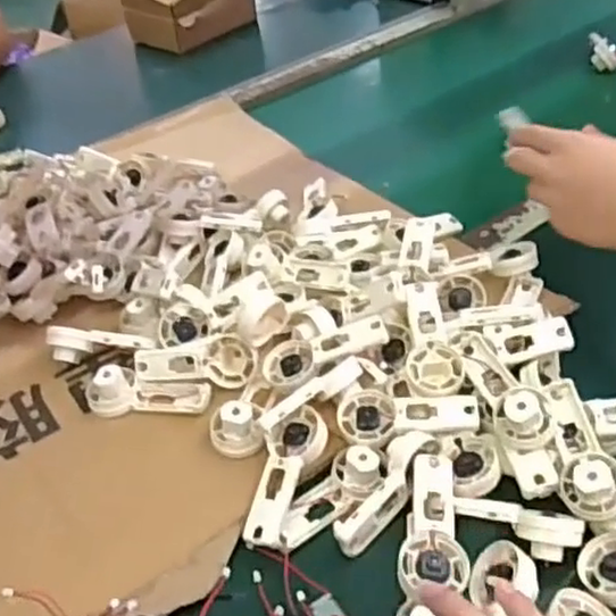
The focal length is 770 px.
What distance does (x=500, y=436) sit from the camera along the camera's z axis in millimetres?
511

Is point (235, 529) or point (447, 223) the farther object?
point (447, 223)

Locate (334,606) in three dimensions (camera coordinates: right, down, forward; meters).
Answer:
(0.015, 0.171, 0.454)

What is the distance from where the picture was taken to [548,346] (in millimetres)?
556

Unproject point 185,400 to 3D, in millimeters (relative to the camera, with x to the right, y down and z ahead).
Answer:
(-90, 68, 578)

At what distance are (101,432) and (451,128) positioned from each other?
62.4 cm

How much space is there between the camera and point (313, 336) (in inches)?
22.86

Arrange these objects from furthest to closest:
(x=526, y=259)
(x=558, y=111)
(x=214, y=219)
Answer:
1. (x=558, y=111)
2. (x=214, y=219)
3. (x=526, y=259)

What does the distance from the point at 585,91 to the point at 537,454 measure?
0.66m

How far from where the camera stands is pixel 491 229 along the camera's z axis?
2.418 feet

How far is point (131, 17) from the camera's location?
1.18 m

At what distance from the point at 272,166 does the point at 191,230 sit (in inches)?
7.45

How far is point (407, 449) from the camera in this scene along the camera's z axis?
51.0cm

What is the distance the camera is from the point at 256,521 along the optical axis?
494mm

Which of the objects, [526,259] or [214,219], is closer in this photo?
[526,259]

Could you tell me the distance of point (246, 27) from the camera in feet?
4.03

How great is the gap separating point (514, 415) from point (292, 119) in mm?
622

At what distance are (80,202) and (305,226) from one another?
0.21 metres

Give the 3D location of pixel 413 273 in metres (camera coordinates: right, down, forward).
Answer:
(0.083, -0.027, 0.610)

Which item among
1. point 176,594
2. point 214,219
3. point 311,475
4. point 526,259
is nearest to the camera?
point 176,594

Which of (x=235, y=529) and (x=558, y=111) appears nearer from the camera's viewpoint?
(x=235, y=529)

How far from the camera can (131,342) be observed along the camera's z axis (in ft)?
2.05

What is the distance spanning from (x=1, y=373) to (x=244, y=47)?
30.51 inches
